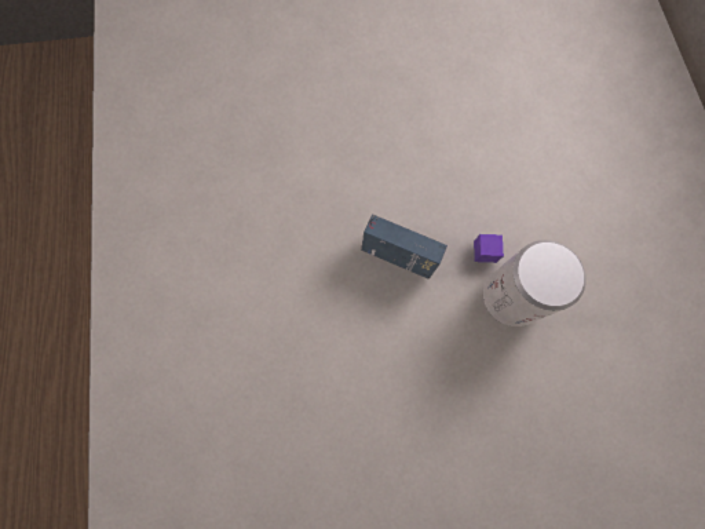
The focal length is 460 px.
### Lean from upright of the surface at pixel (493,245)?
Roughly 90°

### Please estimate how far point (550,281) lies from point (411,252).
Roughly 0.145 m

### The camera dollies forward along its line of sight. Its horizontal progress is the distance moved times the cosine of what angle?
Roughly 73°

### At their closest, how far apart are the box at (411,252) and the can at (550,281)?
Roughly 0.065 m

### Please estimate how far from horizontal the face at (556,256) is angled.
Roughly 0°

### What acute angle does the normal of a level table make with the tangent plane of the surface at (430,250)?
Roughly 89°

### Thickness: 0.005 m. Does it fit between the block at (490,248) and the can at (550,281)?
Yes

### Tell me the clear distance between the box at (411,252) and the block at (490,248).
Roughly 0.049 m

